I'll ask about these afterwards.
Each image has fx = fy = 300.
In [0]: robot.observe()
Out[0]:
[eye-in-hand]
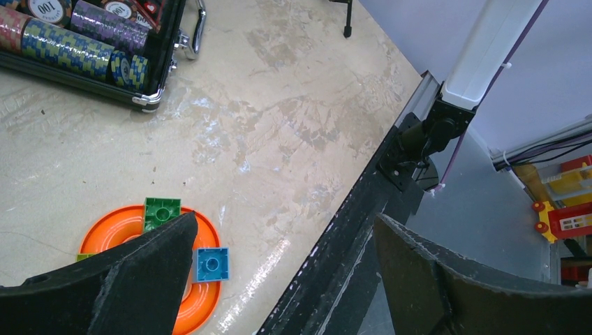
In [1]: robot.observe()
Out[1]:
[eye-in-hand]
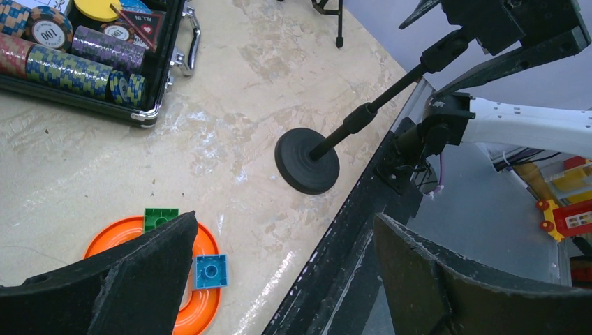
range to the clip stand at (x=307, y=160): 449 millimetres
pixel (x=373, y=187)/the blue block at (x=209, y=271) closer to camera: the blue block at (x=209, y=271)
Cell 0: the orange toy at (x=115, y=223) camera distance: 284 millimetres
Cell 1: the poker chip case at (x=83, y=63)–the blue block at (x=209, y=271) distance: 253 millimetres
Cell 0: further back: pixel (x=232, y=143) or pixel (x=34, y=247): pixel (x=232, y=143)
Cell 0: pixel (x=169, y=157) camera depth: 344 millimetres
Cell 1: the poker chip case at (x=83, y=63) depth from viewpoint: 309 millimetres
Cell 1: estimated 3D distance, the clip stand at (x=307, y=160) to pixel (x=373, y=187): 141 millimetres
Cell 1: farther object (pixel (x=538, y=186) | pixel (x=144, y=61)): pixel (x=538, y=186)
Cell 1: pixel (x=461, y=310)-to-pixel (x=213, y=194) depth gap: 303 millimetres
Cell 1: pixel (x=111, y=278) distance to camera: 80 millimetres
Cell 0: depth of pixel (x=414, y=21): 708 millimetres
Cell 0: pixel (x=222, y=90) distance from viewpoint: 417 millimetres
